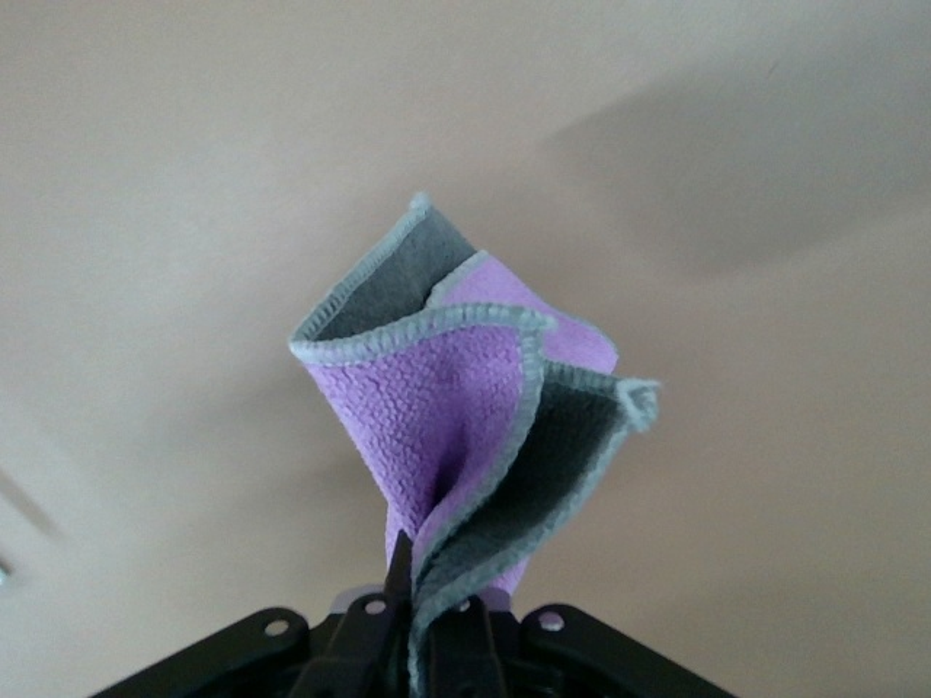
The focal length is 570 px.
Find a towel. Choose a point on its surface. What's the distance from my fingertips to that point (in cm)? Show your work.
Where the fingertips would meet: at (431, 556), depth ≈ 16.4 cm
Towel: at (480, 403), depth ≈ 13.2 cm
Forward = object depth − fingertip depth = 13.2 − 16.4 = -3.2 cm
Right of the fingertips ≈ 1.4 cm
Down from the fingertips ≈ -4.7 cm
Total distance = √(forward² + right² + down²) = √((-3.2)² + 1.4² + (-4.7)²) = 5.9 cm
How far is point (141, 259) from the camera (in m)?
0.470
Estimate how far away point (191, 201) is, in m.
0.437
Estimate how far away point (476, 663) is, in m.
0.092
